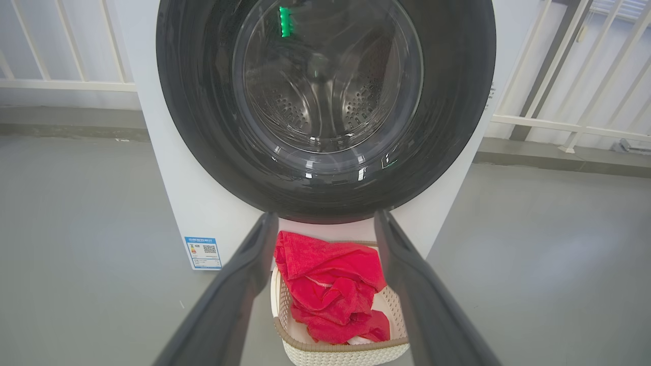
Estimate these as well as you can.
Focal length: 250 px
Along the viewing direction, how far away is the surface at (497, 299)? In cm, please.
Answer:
71.5 cm
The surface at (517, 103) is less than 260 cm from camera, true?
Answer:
yes
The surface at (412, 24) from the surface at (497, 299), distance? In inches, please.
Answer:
30.4 in
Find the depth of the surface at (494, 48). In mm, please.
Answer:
332 mm
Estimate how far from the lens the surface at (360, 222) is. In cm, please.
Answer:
55.0 cm
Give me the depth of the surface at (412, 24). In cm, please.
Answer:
34.9 cm
